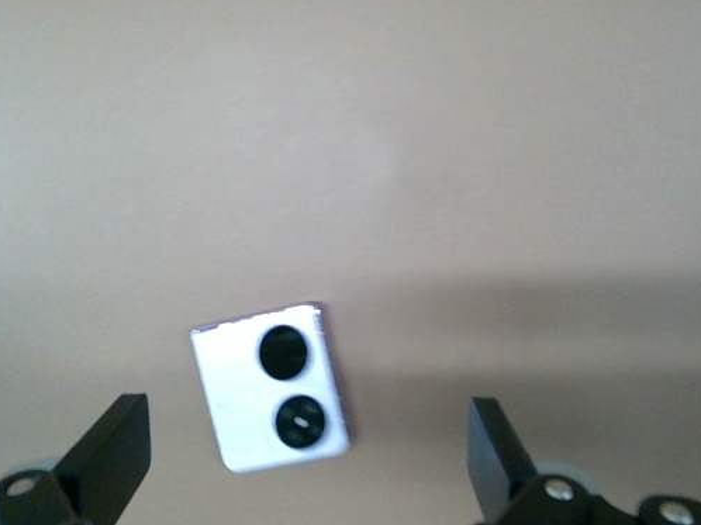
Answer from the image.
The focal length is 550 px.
1. What's the grasp width for the lilac phone located at column 270, row 387?
79mm
2. Estimate the distance between the camera and the lilac phone located at column 270, row 387.
310mm
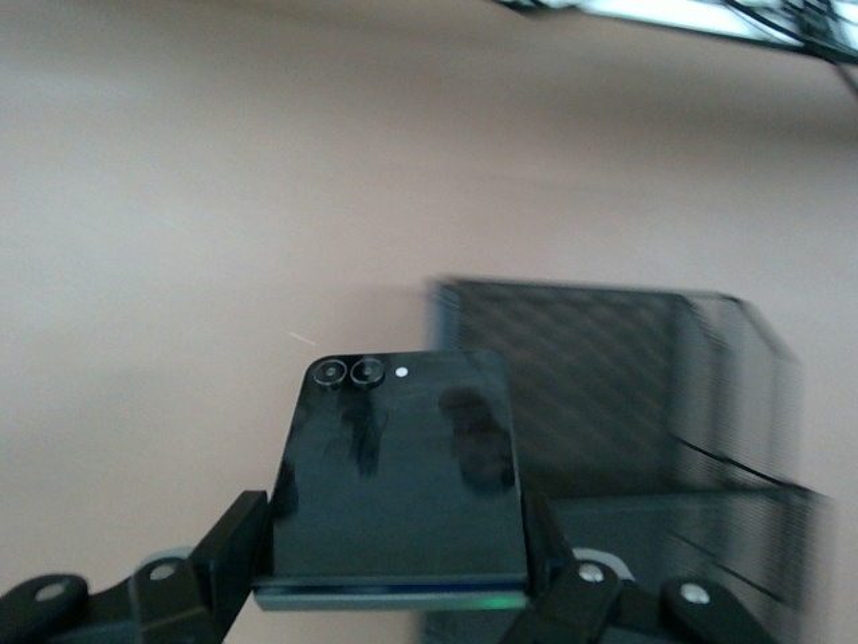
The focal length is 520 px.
3. What's the grasp width for the small squarish black flip phone located at column 393, row 503?
68mm
4. Estimate the distance between the camera and the small squarish black flip phone located at column 393, row 503.
140mm
